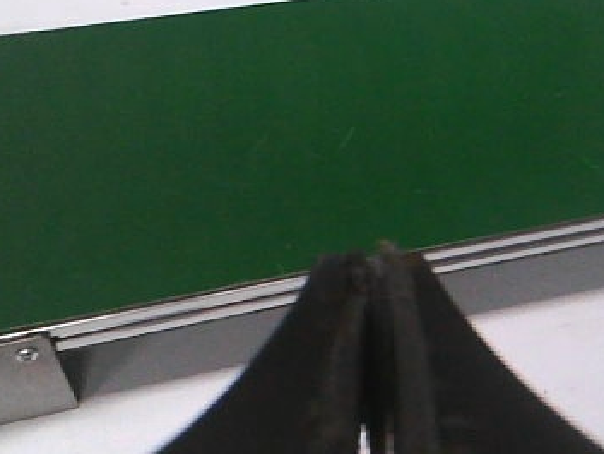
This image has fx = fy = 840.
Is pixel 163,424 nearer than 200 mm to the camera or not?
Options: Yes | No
No
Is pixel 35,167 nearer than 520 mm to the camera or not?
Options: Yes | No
Yes
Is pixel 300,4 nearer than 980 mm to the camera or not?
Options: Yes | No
Yes
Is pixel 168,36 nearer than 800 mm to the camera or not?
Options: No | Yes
Yes
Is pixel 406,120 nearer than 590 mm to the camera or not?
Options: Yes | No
Yes
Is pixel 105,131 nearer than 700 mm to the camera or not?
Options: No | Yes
Yes
